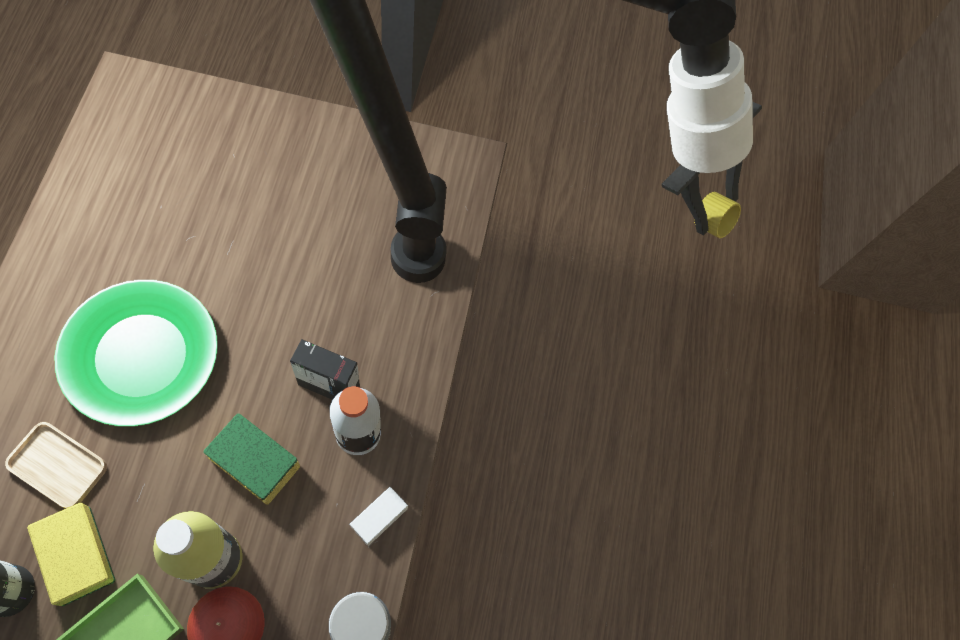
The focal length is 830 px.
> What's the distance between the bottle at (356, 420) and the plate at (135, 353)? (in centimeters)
31.3
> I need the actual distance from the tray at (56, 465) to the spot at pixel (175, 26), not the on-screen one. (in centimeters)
153.8
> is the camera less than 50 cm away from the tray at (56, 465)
No.
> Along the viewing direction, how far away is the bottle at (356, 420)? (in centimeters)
88.0
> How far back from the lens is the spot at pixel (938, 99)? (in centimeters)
164.7
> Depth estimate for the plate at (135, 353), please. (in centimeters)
99.7
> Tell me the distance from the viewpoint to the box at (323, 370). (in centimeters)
92.2
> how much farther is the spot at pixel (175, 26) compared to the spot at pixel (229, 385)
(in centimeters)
113.8
